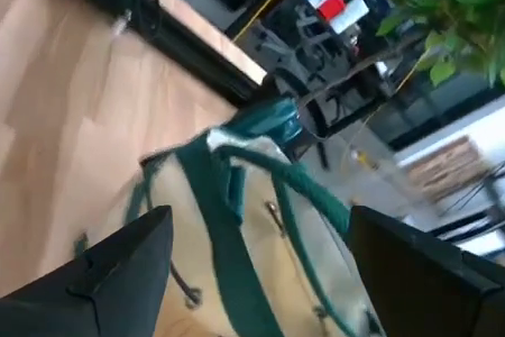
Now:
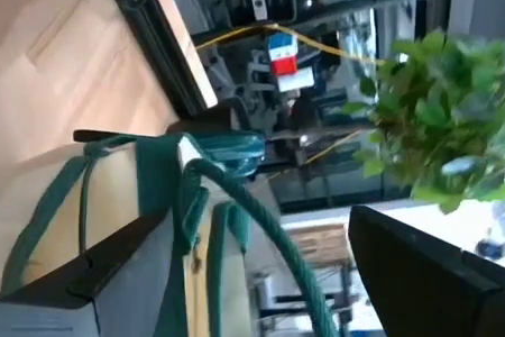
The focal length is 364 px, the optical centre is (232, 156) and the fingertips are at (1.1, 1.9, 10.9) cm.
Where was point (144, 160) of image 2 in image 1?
[186, 162]
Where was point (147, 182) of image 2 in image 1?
[194, 177]
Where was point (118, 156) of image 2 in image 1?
[167, 167]
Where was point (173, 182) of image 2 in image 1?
[210, 171]
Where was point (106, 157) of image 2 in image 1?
[159, 172]
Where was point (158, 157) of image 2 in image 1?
[195, 156]
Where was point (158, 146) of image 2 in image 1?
[193, 147]
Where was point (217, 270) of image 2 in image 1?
[293, 228]
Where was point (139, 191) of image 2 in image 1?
[193, 189]
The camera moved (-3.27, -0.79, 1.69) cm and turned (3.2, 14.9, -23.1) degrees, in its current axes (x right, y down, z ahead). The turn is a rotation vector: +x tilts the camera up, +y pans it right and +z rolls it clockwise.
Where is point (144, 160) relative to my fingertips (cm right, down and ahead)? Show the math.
In image 1: (186, 162)
Lens distortion: small
With the camera's turn undone = (186, 162) rotated by (-3.2, -14.9, 23.1) degrees = (84, 143)
Shift in x = 84 - 144 = -60 px
Pixels from centre = 84 - 232 = -148 px
Depth = (focal length · move right - pixels from centre · move ahead) / shift = (364 · (-3.27) - (-148) · 1.69) / (-60) = (-1190.28 - (-250.12)) / (-60) = -940.16 / (-60) = 15.7 cm
Right of the camera = (x - centre x) · depth / focal length = (144 - 232) · 15.7 / 364 = -3.8 cm
Down from the camera = (y - centre y) · depth / focal length = (160 - 156) · 15.7 / 364 = 0.2 cm
From the fingertips = (right, down, depth) - fingertips = (-3.8, 0.2, 15.7) - (1.1, 1.9, 10.9) = (-4.9, -1.7, 4.8) cm
Between the fingers? no
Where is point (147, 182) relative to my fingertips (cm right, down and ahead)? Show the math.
In image 1: (194, 177)
Lens distortion: small
With the camera's turn undone = (194, 177) rotated by (-3.2, -14.9, 23.1) degrees = (86, 161)
Shift in x = 86 - 147 = -61 px
Pixels from centre = 86 - 232 = -146 px
Depth = (focal length · move right - pixels from centre · move ahead) / shift = (364 · (-3.27) - (-146) · 1.69) / (-61) = (-1190.28 - (-246.74)) / (-61) = -943.54 / (-61) = 15.5 cm
Right of the camera = (x - centre x) · depth / focal length = (147 - 232) · 15.5 / 364 = -3.6 cm
Down from the camera = (y - centre y) · depth / focal length = (182 - 156) · 15.5 / 364 = 1.1 cm
From the fingertips = (right, down, depth) - fingertips = (-3.6, 1.1, 15.5) - (1.1, 1.9, 10.9) = (-4.7, -0.8, 4.6) cm
Between the fingers? no
